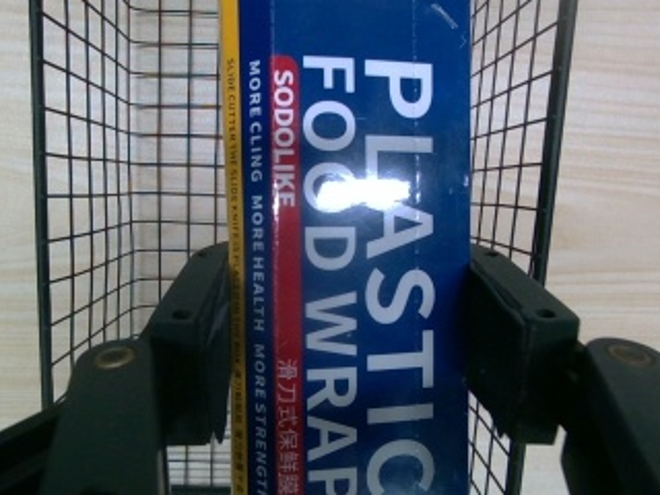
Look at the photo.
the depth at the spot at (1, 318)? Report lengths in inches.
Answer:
Approx. 7.7 inches.
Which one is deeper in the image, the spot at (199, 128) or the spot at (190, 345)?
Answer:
The spot at (199, 128).
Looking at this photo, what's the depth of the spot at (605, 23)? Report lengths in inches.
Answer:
Approx. 8.2 inches.
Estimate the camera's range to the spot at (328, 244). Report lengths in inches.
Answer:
Approx. 3.2 inches.
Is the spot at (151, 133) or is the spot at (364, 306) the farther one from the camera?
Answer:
The spot at (151, 133).
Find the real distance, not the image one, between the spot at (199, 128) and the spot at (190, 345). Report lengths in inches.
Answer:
Approx. 5.8 inches.
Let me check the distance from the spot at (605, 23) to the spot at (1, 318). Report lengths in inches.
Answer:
Approx. 12.1 inches.
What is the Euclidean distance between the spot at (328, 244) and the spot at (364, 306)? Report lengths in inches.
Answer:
Approx. 0.5 inches.
